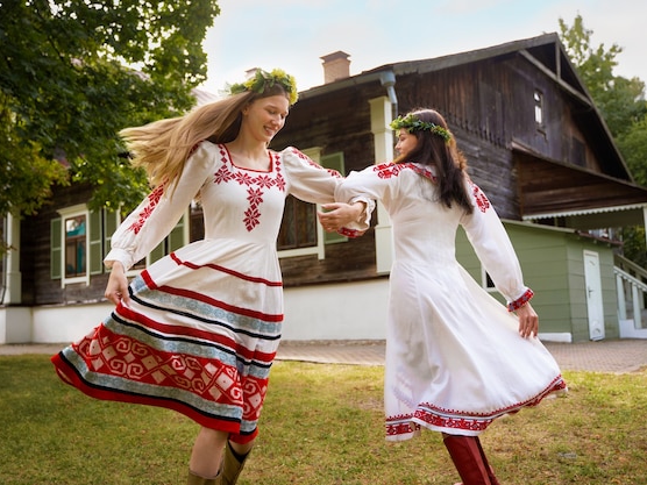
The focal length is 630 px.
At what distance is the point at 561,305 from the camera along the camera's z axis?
1064 cm

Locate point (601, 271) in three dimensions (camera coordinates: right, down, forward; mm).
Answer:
(5255, 551, 11921)

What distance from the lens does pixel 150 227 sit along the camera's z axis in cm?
261

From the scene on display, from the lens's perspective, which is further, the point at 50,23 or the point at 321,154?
the point at 321,154

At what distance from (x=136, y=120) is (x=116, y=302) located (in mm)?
6364

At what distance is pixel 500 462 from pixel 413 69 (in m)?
7.86

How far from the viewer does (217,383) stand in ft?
7.64

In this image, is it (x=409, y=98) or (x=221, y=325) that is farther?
(x=409, y=98)

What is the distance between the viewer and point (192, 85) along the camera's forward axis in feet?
31.4

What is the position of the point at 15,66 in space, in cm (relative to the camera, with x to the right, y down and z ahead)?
(-329, -188, 669)

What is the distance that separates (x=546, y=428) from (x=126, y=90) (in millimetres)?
6474

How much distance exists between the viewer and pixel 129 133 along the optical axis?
279 cm

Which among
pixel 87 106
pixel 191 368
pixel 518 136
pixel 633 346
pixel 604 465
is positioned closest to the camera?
pixel 191 368

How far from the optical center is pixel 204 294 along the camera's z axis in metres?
2.44

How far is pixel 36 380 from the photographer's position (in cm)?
722

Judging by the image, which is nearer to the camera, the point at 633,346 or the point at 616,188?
the point at 633,346

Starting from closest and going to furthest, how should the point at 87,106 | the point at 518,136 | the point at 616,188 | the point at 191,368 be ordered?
the point at 191,368 → the point at 87,106 → the point at 616,188 → the point at 518,136

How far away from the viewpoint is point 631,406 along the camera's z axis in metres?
4.70

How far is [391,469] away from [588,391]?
2409 mm

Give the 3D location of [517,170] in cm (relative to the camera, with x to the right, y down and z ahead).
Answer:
(449, -167, 1459)

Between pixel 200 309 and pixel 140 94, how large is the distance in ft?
22.3

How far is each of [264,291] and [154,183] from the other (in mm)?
696

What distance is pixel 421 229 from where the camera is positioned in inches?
110
